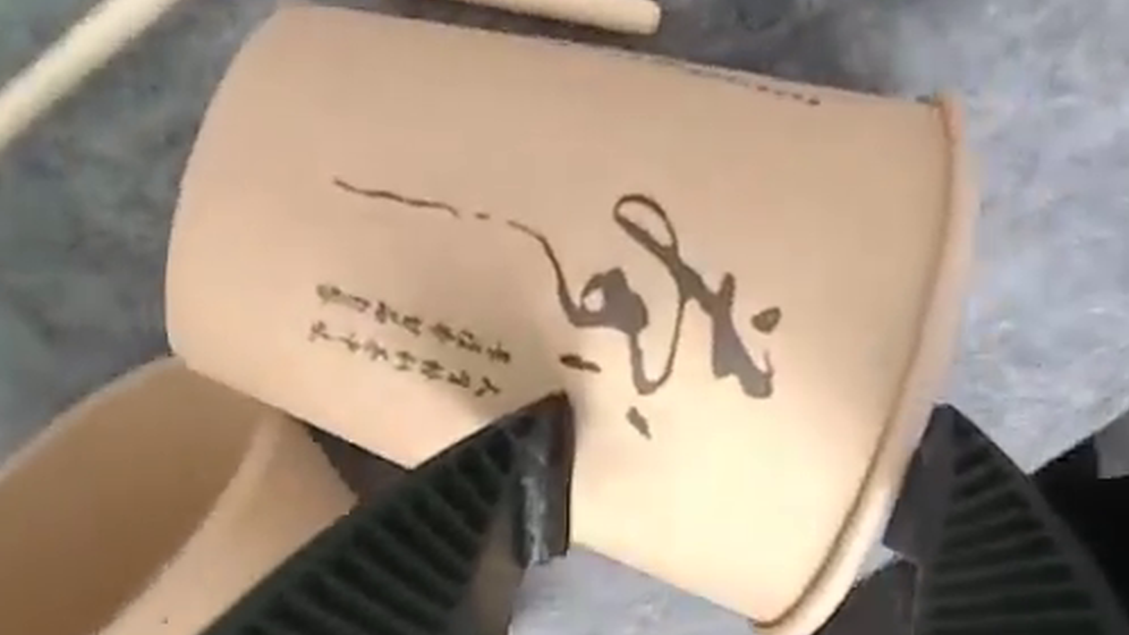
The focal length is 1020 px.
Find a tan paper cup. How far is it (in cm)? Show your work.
Pixel: (445, 225)
Opposite edges: (170, 264), (938, 386)
Span in the image = √((938 - 170)² + (386 - 264)²) = 778 px
Real span ≈ 10.6 cm
Distance = focal length · real span / span in the image = 1020 · 10.6 / 778 = 13.9 cm
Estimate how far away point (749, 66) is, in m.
0.16
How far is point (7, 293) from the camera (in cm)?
18.0
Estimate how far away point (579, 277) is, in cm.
12.7
